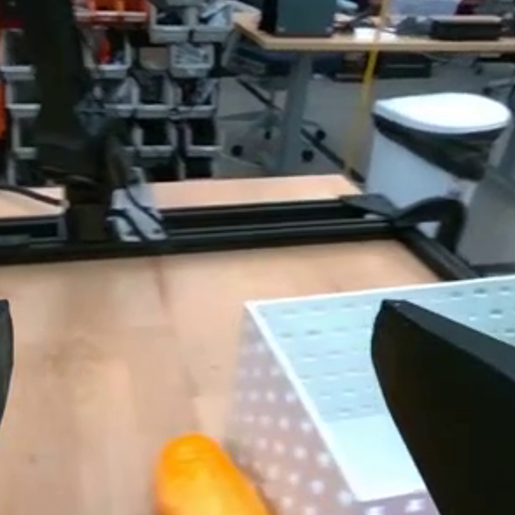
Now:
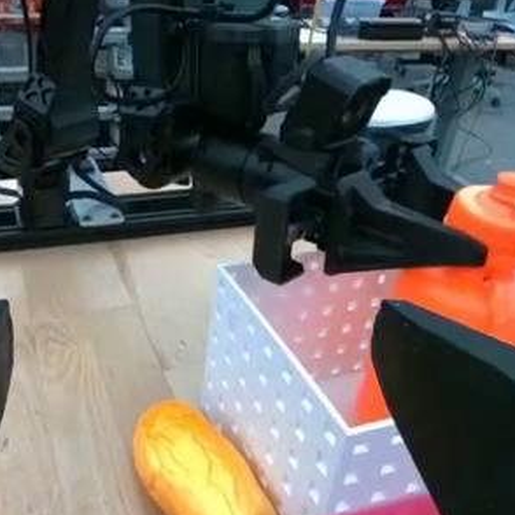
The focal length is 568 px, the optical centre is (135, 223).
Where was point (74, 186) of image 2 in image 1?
[116, 200]
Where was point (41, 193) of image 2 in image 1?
[83, 207]
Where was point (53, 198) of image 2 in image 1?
[95, 213]
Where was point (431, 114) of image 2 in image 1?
[506, 121]
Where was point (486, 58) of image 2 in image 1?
out of view
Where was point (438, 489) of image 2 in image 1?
on the gripper
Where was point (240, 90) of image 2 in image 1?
moved
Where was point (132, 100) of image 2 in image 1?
moved
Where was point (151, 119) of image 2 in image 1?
moved
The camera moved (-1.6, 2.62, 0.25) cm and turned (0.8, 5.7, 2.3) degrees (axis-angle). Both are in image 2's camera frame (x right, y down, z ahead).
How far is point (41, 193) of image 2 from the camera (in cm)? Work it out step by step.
In image 1: (83, 207)
Lens distortion: small
Corrected for the turn = (83, 207) rotated by (-0.8, -5.7, -2.3) degrees = (25, 218)
Disparity in y = 218 - 193 = 25 px
Pixels from centre = 218 - 223 = -5 px
Depth = (focal length * move down - pixels from centre * move ahead) / disparity = (568 * 2.62 - (-5) * 0.25) / 25 = (1488.16 - (-1.25)) / 25 = 1489.41 / 25 = 59.6 cm
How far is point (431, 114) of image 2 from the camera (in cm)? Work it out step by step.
In image 1: (506, 121)
Lens distortion: small
Corrected for the turn = (506, 121) rotated by (-0.8, -5.7, -2.3) degrees = (425, 122)
Disparity in y = 122 - 114 = 8 px, too small to triangulate
Estimated depth: about 193.9 cm
